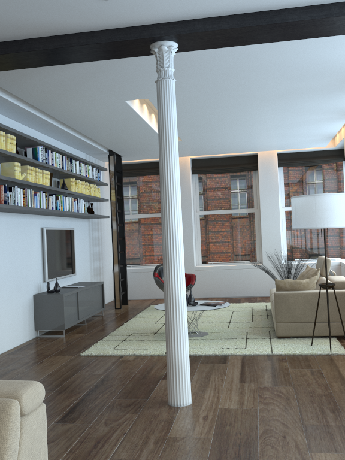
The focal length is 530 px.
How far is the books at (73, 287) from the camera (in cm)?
847.5
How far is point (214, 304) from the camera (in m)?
7.07
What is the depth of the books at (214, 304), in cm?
705.6
